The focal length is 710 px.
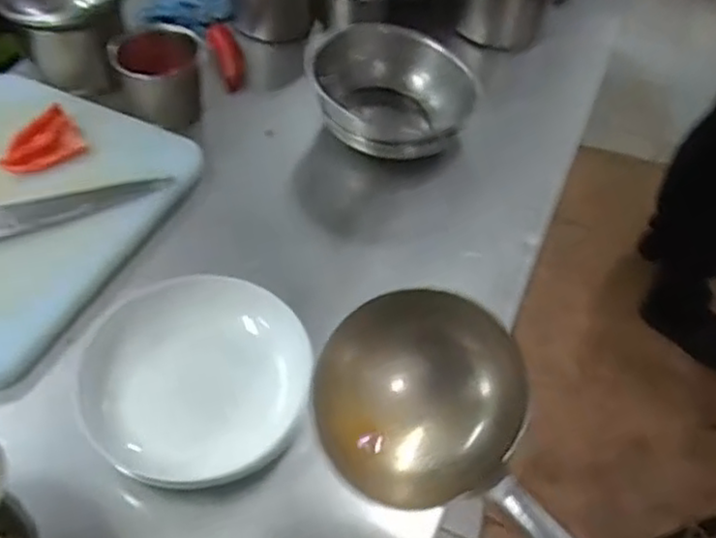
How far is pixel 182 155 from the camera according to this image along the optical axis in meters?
0.876

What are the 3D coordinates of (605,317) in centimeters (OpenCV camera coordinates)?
(64.3, 12.7, 184.1)

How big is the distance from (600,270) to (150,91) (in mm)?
1323

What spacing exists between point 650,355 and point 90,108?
1451 mm

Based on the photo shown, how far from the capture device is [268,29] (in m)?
1.126

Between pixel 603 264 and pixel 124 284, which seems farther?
pixel 603 264

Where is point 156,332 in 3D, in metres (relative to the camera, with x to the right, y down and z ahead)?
(-0.205, 0.064, 0.718)

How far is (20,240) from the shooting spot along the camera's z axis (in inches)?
31.56

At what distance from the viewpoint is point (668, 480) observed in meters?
1.577

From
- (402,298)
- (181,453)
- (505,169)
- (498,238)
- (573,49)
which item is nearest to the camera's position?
(402,298)

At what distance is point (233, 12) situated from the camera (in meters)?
1.113

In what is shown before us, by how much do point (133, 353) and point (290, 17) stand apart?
0.643 metres

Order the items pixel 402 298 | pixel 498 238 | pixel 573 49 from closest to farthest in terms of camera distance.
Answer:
1. pixel 402 298
2. pixel 498 238
3. pixel 573 49

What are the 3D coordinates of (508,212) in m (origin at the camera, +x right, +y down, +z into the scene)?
(0.192, -0.072, 0.901)

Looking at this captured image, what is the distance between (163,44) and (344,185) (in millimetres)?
301

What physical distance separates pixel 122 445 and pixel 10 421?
12.8 cm

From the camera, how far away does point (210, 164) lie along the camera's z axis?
92.8 cm

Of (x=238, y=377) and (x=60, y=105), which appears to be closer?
(x=238, y=377)

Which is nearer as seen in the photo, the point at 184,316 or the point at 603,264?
the point at 184,316

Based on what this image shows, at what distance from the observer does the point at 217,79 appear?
1.051m

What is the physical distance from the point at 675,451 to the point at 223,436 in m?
1.309

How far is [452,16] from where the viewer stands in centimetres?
116.6

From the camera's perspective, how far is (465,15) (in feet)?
3.769
